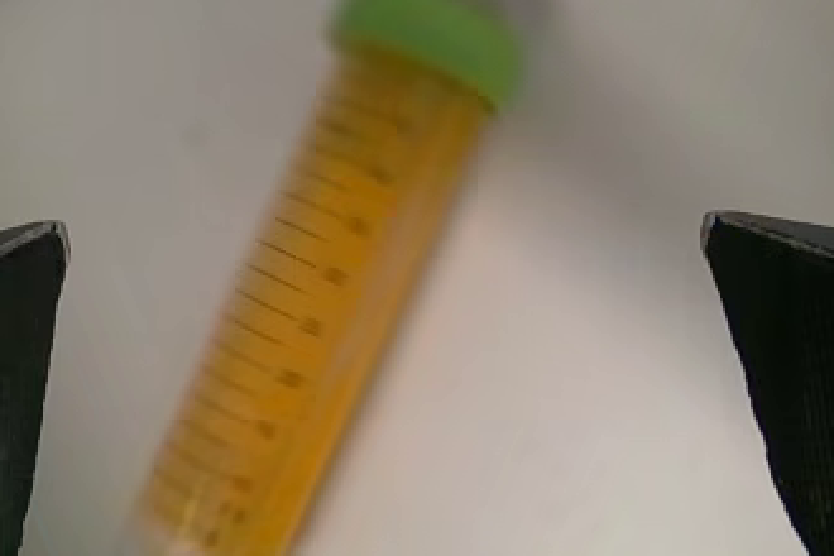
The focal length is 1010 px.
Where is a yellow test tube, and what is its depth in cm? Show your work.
Position in the image: (430, 64)
Edge pixels: (244, 267), (389, 338)
Apparent size = √((389 - 244)² + (338 - 267)²) = 161 px
Real size ≈ 2.9 cm
Distance from the camera = focal length · real size / apparent size = 1010 · 2.9 / 161 = 18.2 cm
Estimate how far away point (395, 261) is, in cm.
17.6
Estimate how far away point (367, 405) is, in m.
0.18
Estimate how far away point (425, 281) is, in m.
0.18
